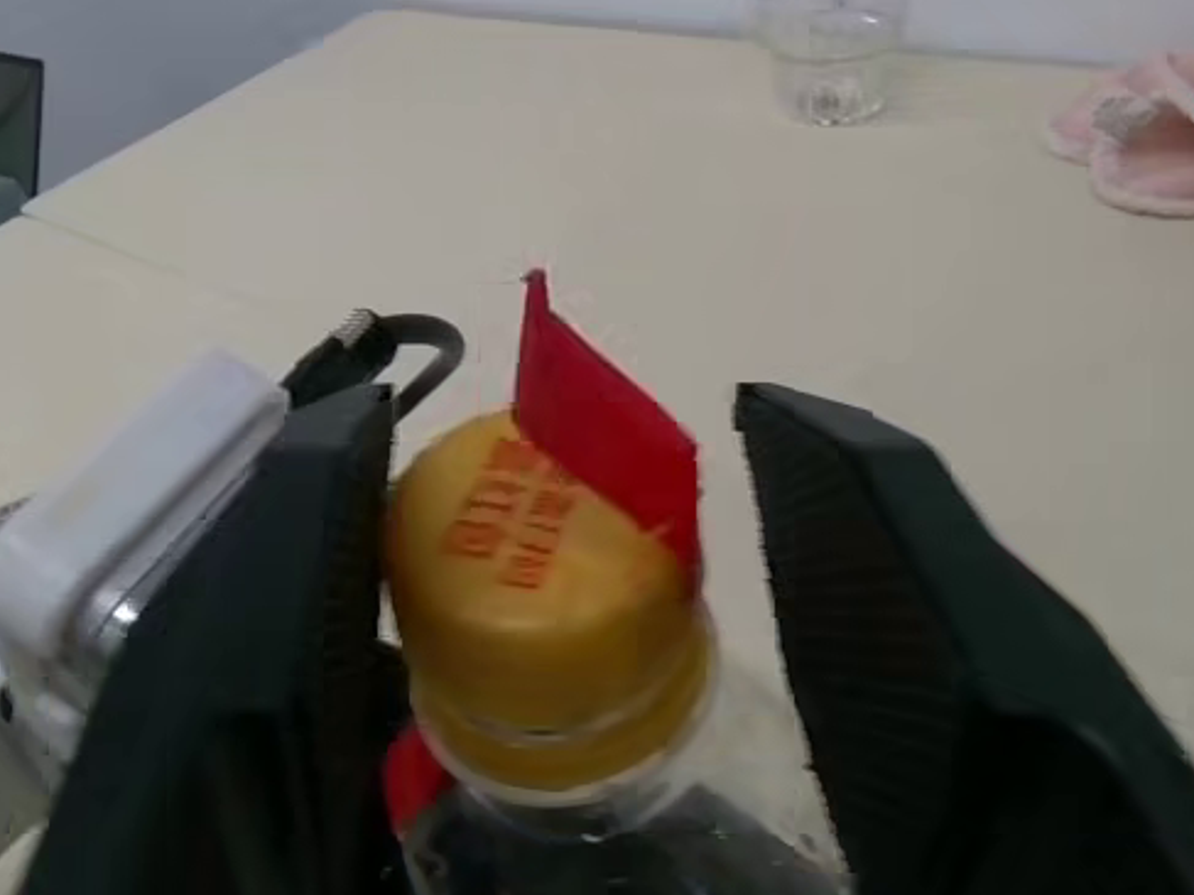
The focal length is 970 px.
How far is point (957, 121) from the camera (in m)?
0.553
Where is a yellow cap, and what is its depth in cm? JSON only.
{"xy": [555, 628], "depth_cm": 8.0}
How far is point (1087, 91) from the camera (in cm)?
53.2
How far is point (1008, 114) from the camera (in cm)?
54.7
